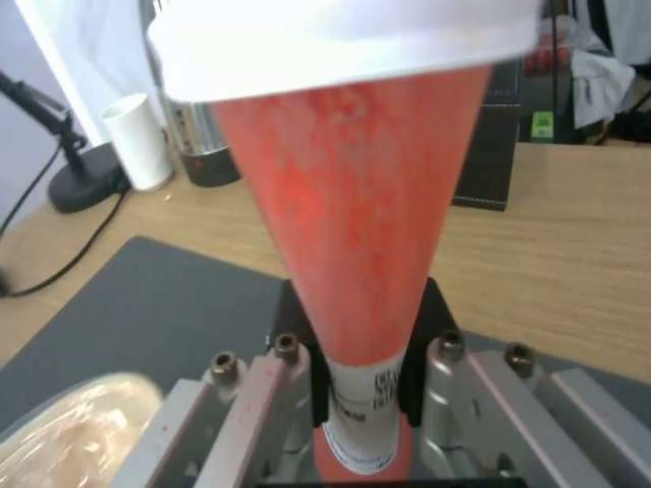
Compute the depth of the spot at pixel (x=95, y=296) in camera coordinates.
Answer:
38.1 cm.
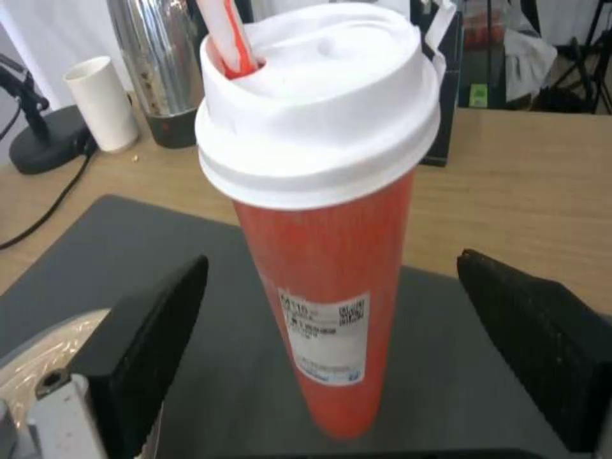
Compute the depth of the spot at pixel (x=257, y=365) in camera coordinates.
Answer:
25.6 cm.
